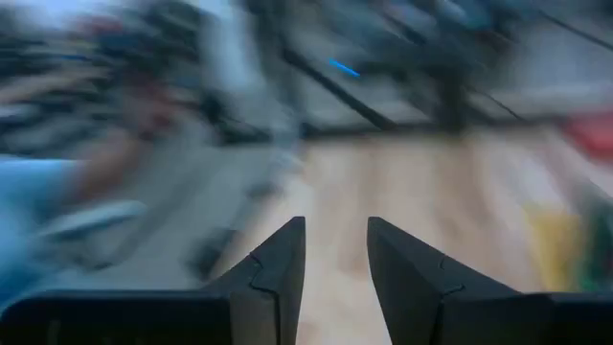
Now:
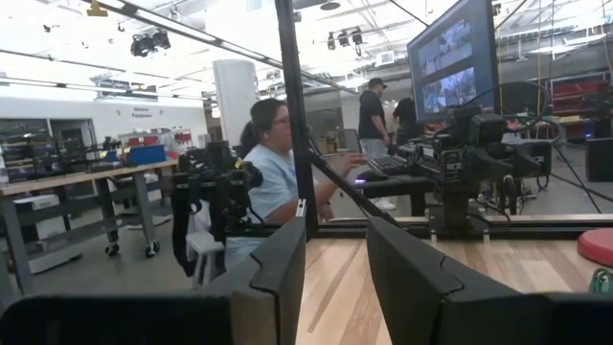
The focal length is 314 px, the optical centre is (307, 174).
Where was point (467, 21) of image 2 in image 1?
out of view
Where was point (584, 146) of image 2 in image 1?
out of view
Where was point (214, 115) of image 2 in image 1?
out of view
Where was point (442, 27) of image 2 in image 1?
out of view
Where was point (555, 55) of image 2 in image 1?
out of view
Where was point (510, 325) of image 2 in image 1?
on the gripper
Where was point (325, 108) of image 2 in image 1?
out of view
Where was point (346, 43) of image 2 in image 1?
out of view
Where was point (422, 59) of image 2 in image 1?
out of view
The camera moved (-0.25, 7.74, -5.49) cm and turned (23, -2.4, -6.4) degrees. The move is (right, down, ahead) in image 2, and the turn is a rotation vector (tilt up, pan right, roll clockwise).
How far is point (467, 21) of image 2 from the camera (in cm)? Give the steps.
Match in image 1: out of view, so can't triangulate
Depth by eye ≈ 104.3 cm
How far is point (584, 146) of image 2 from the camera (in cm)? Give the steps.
Match in image 1: out of view, so can't triangulate
Depth by eye ≈ 441.5 cm
